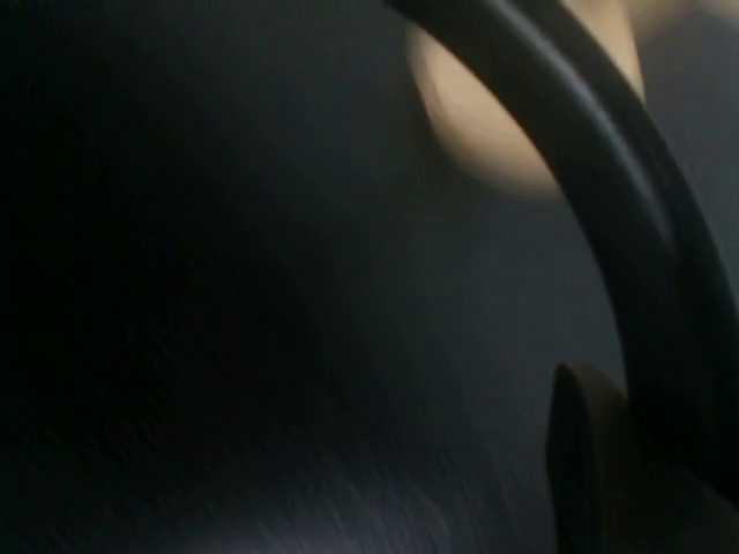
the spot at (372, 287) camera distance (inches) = 10.0
